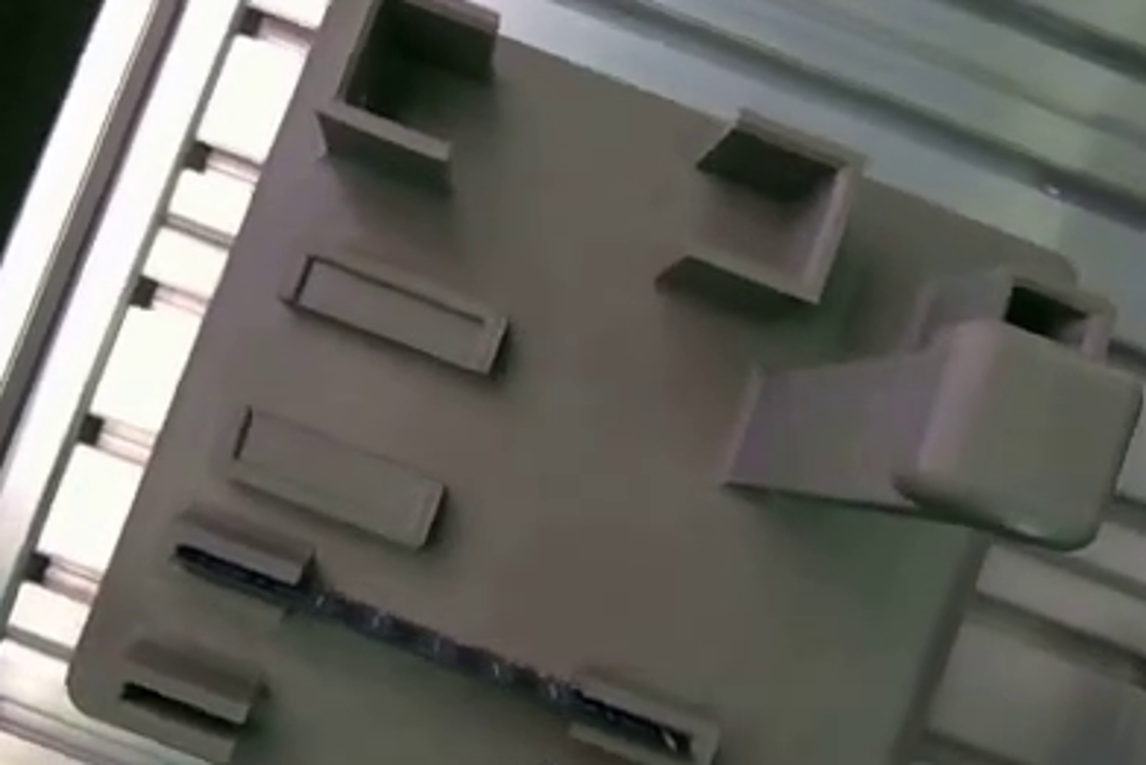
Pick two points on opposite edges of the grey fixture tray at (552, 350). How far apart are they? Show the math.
True size ≈ 21.4 cm
Opposite edges: (204, 330), (953, 621)
Apparent size = √((953 - 204)² + (621 - 330)²) = 804 px
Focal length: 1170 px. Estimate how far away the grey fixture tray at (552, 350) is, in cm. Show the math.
Depth = focal length × true size / apparent size = 1170 × 21.4 / 804 = 31.1 cm
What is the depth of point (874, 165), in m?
0.318
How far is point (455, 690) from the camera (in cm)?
30.5
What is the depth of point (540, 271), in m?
0.309
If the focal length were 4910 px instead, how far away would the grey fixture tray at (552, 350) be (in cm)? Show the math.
Depth = focal length × true size / apparent size = 4910 × 21.4 / 804 = 130.7 cm
